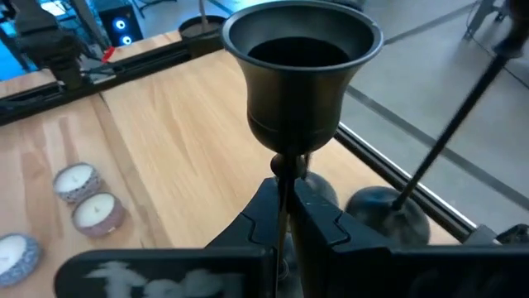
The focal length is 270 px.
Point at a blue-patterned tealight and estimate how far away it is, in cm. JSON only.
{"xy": [19, 245], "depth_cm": 33.9}
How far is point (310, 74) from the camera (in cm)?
7.0
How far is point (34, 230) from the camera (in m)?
0.387
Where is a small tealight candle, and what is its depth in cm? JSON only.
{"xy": [97, 215], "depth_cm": 36.7}
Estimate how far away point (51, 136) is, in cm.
51.5
